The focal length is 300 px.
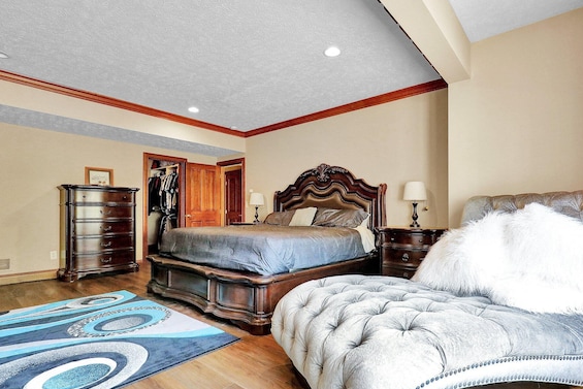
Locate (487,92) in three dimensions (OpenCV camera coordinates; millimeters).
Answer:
(1853, -960, 2812)

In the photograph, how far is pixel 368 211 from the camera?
4.14 meters

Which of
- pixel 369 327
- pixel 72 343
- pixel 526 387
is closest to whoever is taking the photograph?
pixel 369 327

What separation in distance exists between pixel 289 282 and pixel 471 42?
2.85m

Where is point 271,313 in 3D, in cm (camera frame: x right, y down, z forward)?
(-16, 97, 242)

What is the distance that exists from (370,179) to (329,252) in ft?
5.44

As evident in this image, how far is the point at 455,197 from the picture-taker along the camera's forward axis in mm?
2938

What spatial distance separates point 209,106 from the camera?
4.58 metres

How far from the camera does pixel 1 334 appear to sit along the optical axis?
2.32 meters

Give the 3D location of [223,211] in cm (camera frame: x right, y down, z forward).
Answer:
(-154, 39, 683)

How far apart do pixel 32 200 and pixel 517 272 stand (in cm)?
580

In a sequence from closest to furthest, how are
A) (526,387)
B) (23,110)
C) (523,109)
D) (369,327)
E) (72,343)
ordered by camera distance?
(369,327)
(526,387)
(72,343)
(523,109)
(23,110)

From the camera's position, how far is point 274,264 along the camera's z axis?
2.52m

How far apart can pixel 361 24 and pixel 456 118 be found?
4.36 ft

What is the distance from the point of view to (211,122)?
17.8ft

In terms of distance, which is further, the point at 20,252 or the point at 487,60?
the point at 20,252

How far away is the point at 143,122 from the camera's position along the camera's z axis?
469 cm

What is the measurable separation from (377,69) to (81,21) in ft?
9.25

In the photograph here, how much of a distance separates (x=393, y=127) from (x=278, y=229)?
210cm

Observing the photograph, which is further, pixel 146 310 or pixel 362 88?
pixel 362 88

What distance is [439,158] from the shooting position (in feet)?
11.9

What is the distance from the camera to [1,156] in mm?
4230

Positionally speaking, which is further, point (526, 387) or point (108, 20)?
point (108, 20)
